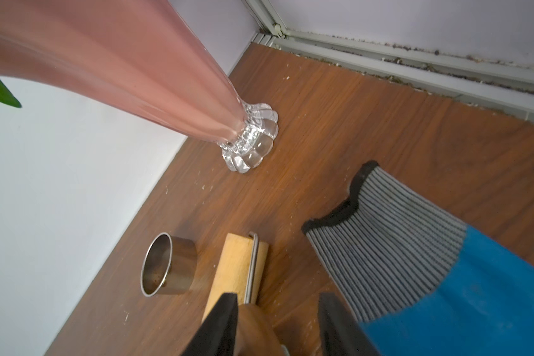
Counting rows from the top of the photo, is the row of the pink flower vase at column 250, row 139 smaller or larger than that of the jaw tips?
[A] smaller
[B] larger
A
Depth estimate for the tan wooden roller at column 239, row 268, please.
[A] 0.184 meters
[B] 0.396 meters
A
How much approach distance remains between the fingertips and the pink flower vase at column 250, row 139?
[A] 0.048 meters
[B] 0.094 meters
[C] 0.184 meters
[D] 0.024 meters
C
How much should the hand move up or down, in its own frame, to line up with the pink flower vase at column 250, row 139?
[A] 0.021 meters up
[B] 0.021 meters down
A
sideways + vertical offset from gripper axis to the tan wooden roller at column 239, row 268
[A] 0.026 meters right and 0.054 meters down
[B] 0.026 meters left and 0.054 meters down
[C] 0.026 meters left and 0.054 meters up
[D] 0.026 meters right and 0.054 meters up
B
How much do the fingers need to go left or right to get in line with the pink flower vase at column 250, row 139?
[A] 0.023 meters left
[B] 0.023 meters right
A
